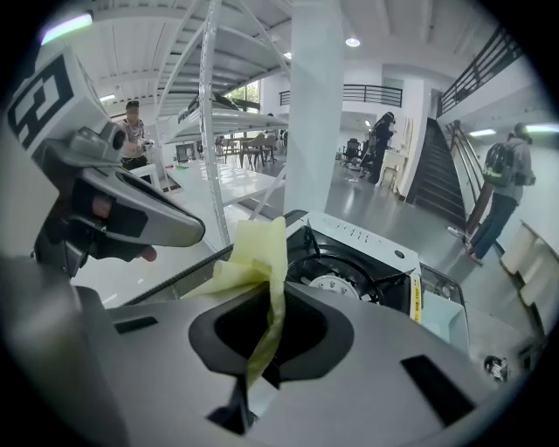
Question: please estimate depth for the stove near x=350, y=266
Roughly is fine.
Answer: About 17 centimetres

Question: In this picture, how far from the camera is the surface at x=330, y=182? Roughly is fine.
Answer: About 85 centimetres

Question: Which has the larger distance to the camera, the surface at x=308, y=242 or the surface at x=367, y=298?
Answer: The surface at x=308, y=242

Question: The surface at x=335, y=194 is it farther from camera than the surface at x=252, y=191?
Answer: Yes

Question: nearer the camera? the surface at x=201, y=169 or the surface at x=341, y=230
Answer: The surface at x=341, y=230

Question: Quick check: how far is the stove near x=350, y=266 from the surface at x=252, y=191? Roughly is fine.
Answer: About 68 centimetres

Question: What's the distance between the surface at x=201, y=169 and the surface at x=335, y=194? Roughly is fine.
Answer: About 194 centimetres

